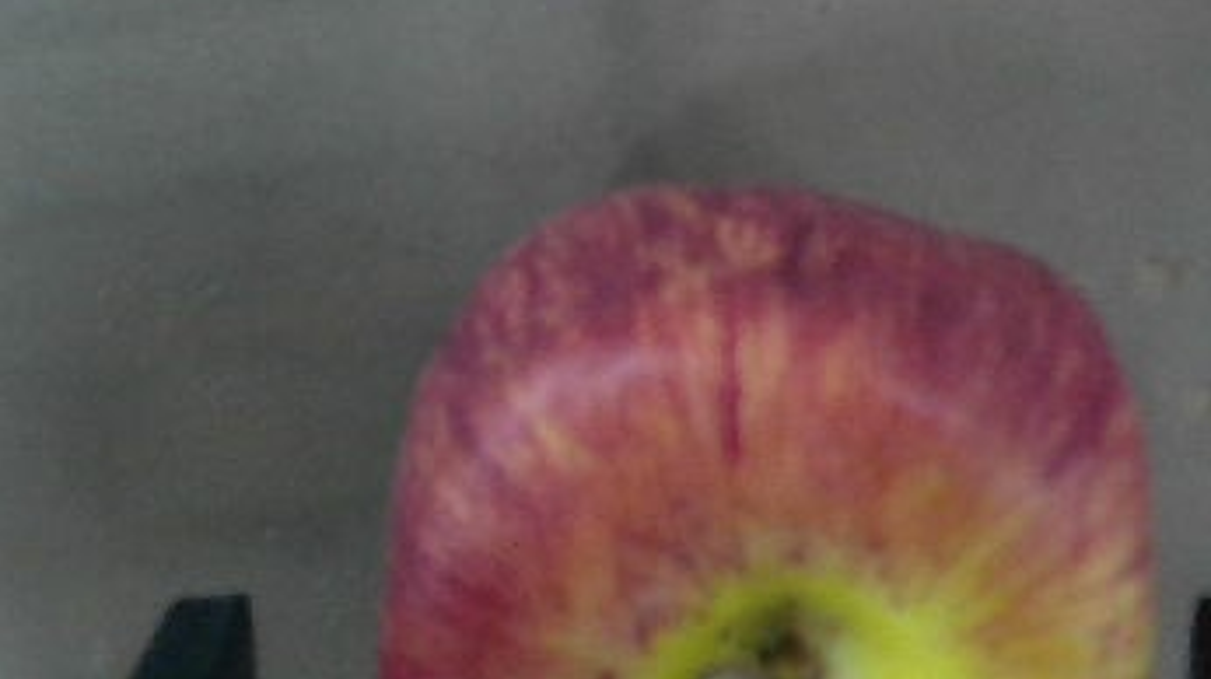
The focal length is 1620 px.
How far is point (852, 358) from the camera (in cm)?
11.2
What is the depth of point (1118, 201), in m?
0.169
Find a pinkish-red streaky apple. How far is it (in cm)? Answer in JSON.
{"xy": [778, 575], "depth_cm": 11.1}
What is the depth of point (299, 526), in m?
0.179
